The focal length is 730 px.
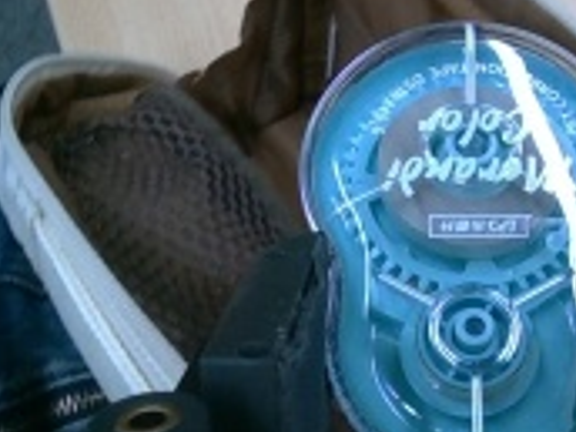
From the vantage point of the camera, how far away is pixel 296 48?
0.229 m

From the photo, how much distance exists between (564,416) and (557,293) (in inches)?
0.56

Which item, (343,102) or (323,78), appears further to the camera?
(323,78)

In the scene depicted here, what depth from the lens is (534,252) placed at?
0.083m

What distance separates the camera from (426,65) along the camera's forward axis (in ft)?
0.309

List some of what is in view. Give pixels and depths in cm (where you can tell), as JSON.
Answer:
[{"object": "blue see-through correction tape dispenser", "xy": [470, 276]}, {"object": "brown pouch", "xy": [205, 192], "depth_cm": 18.3}]

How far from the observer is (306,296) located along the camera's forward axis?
0.082 meters

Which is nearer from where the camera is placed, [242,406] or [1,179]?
[242,406]

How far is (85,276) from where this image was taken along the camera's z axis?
14.3 centimetres

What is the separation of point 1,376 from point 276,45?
0.451ft

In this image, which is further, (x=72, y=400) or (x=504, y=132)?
(x=72, y=400)

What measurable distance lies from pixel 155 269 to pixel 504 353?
0.108 meters

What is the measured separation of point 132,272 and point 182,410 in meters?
0.109

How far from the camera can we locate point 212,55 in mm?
285

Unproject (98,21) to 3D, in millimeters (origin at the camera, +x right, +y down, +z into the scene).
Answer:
(-72, -75, 301)

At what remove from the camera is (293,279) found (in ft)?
0.275

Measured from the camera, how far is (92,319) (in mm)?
142

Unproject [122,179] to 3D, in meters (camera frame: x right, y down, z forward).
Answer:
(-0.039, -0.009, 0.184)
